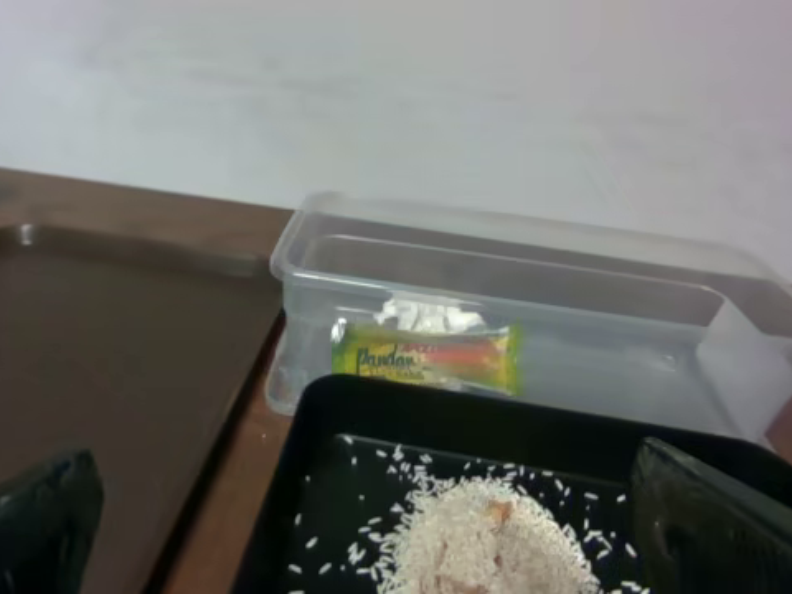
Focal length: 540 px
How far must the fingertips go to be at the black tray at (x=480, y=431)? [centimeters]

roughly 22.8 cm

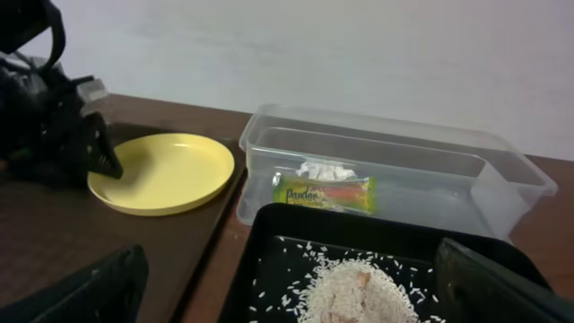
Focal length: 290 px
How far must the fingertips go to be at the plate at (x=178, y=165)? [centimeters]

roughly 36.1 cm

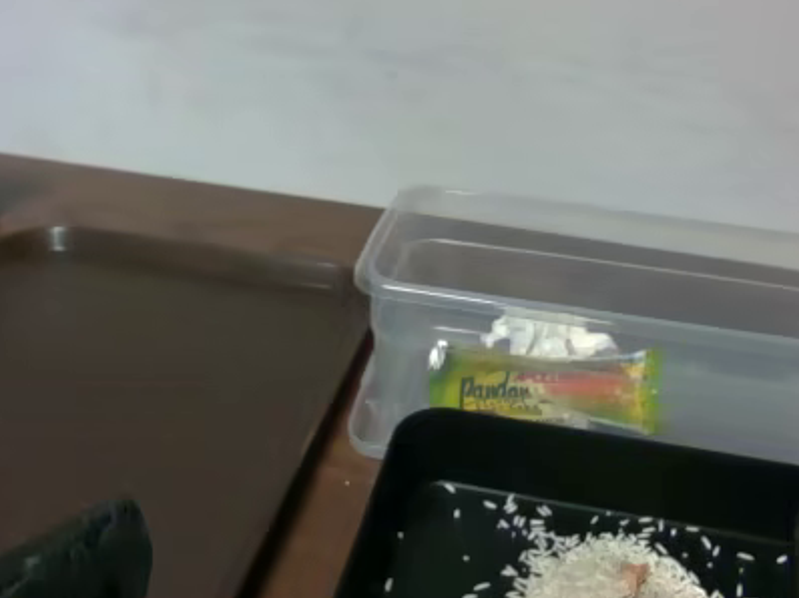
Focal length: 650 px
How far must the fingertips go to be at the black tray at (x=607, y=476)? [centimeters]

roughly 22.7 cm

